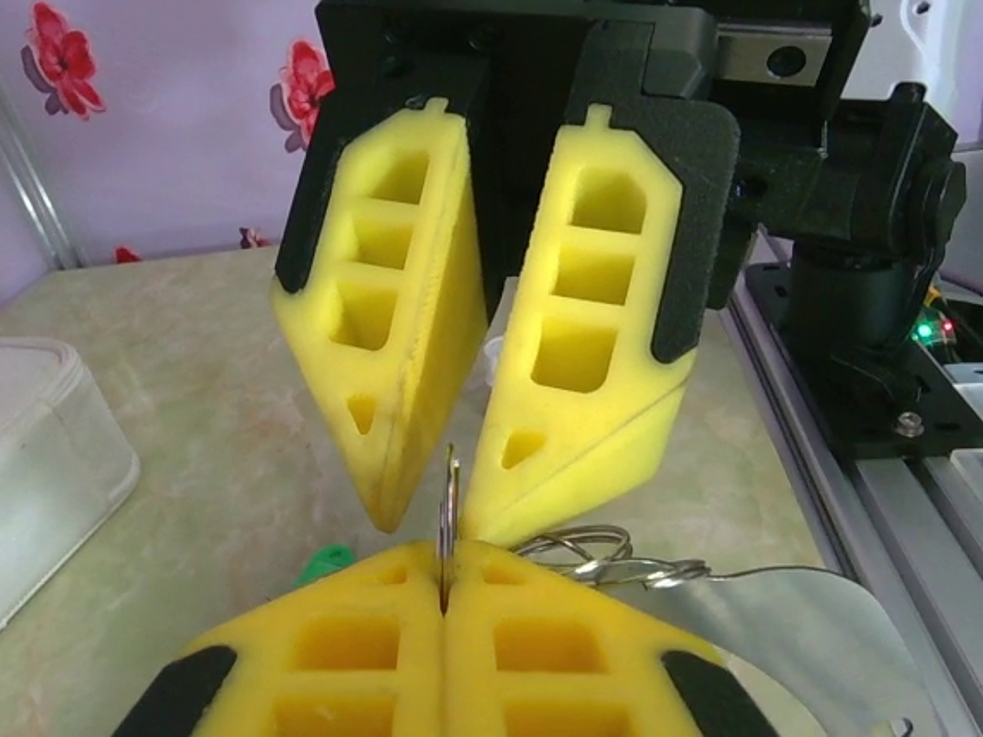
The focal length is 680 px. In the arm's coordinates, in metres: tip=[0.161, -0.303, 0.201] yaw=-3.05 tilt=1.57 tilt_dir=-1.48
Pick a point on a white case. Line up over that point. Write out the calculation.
White case: pixel (11, 457)
Where the gripper would land: (444, 535)
Offset right in the image ≈ -0.247 m
Offset up in the image ≈ 0.188 m
Image right, in the arm's axes = (cos(yaw), sin(yaw)) = (cos(-3.05), sin(-3.05)) = (-0.996, -0.091)
Image up, in the arm's axes = (-sin(yaw), cos(yaw)) = (0.091, -0.996)
Move = offset right × image right + offset up × image up = -0.247 × (-0.996, -0.091) + 0.188 × (0.091, -0.996) = (0.263, -0.165) m
Target = tip + move = (0.161, -0.303) + (0.263, -0.165) = (0.424, -0.468) m
Length of the move = √(0.263² + (-0.165)²) = 0.310 m
Lined up already (within 0.02 m)? 0.310 ≥ 0.02, so no
